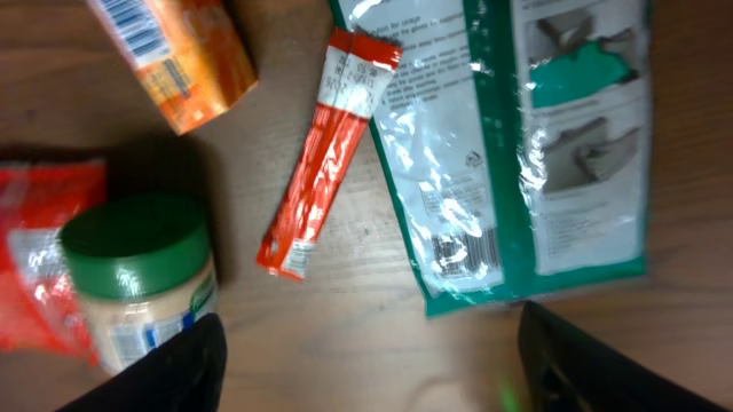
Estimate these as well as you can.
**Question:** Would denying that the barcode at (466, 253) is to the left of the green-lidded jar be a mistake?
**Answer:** no

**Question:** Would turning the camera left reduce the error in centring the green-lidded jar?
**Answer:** yes

